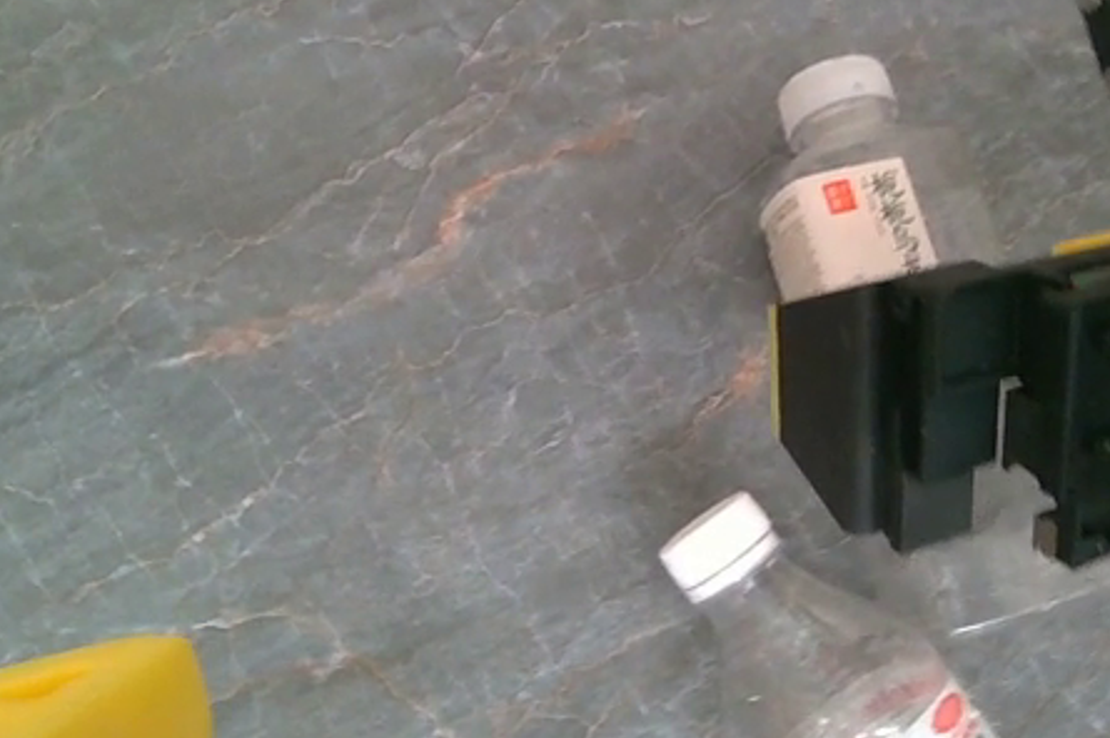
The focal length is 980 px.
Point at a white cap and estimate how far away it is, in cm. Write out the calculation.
Pixel: (727, 542)
Edge pixels: (677, 580), (765, 514)
Apparent size = sqrt((765 - 677)^2 + (580 - 514)^2) = 110 px
Physical size ≈ 3.1 cm
Depth = focal length * physical size / apparent size = 980 * 3.1 / 110 = 27.6 cm
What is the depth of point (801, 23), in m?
0.390
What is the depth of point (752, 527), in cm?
27.7
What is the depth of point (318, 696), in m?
0.278
